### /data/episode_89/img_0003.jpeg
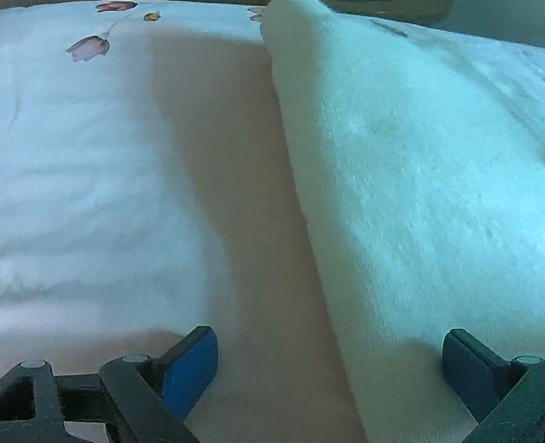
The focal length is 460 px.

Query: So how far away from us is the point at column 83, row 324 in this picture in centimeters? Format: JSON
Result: {"result_cm": 14.6}
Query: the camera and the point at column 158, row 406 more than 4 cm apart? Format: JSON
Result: {"result": true}
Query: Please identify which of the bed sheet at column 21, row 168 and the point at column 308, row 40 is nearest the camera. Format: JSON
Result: {"result": "bed sheet at column 21, row 168"}
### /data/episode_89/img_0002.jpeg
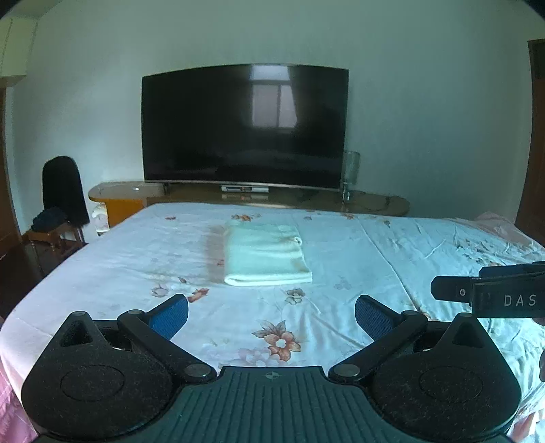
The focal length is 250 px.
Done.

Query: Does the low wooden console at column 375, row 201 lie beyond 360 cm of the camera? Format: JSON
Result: {"result": false}
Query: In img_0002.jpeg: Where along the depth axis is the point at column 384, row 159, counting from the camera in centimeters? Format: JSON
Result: {"result_cm": 152.2}
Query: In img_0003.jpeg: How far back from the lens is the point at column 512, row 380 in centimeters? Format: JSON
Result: {"result_cm": 9.5}
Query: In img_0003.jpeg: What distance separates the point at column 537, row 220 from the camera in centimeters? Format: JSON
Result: {"result_cm": 19.5}
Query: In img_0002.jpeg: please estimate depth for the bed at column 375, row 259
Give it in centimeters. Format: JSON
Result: {"result_cm": 61.6}
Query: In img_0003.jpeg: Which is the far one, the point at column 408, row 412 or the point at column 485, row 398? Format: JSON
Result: {"result": "point at column 408, row 412"}
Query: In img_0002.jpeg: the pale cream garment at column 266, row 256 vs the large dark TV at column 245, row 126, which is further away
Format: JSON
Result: {"result": "large dark TV"}
